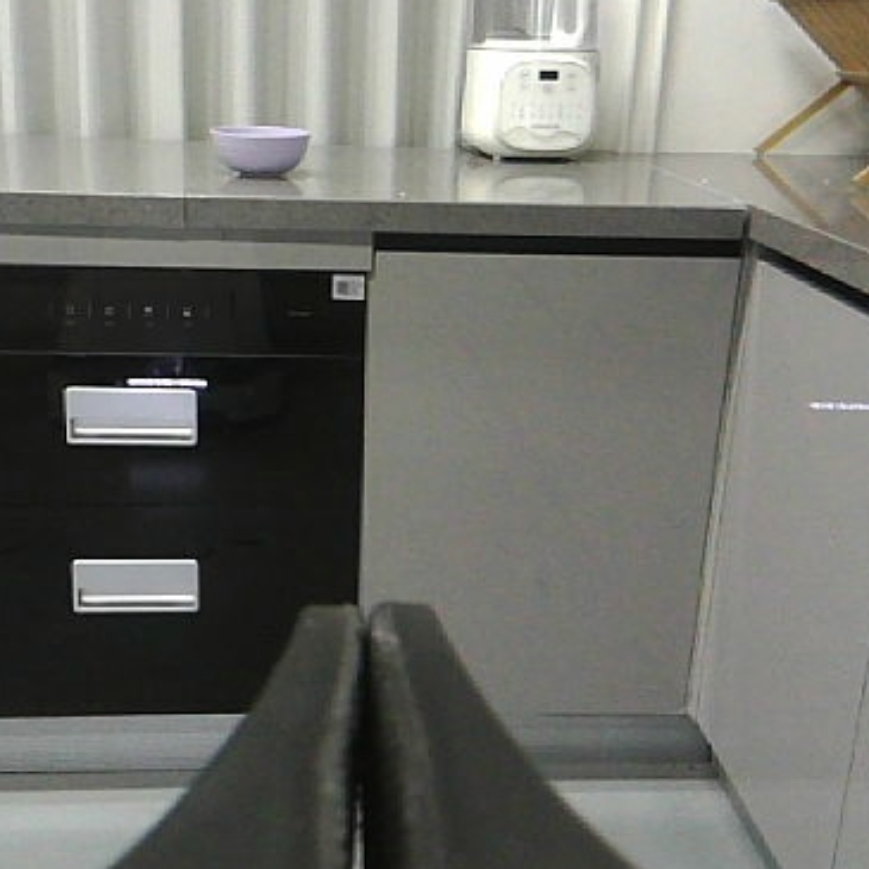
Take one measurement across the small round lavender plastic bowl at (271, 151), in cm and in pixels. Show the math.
True span ~ 11.5 cm
Edges: (217, 151), (305, 151)
Span in pixels = 305 - 217 = 88 px
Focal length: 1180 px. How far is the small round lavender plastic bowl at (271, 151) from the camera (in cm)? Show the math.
Depth = focal length * true span / span in pixels = 1180 * 11.5 / 88 = 154.2 cm
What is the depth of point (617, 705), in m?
1.697
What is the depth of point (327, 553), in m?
1.588
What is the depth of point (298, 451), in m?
1.538
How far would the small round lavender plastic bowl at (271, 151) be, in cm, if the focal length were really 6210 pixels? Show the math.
Depth = focal length * true span / span in pixels = 6210 * 11.5 / 88 = 811.5 cm
